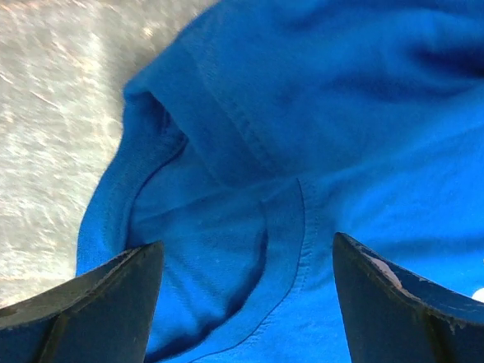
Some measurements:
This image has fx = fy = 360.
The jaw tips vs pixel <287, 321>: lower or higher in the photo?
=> Higher.
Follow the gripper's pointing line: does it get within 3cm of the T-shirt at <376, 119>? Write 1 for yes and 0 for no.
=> 0
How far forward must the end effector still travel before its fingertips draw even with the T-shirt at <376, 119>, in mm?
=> Approximately 25mm.
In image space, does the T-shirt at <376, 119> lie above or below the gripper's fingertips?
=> Above.
